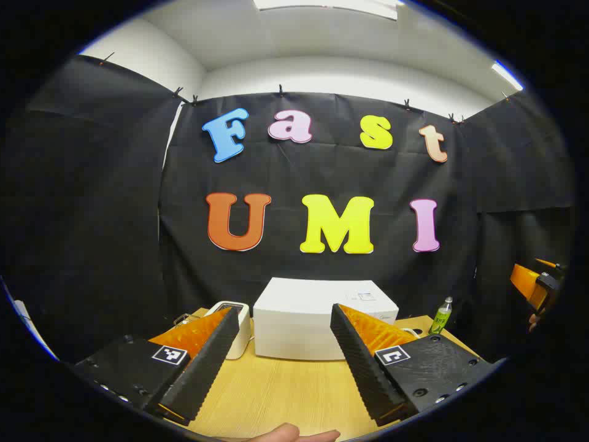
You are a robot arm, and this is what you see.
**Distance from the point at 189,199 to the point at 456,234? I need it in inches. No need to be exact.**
about 53 inches

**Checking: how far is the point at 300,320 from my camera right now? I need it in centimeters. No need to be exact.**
about 42 centimeters

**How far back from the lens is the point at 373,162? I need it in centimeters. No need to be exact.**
about 87 centimeters

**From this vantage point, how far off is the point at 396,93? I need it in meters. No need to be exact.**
about 0.91 meters

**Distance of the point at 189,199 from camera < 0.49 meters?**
no

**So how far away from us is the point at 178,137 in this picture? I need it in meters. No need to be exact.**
about 0.82 meters

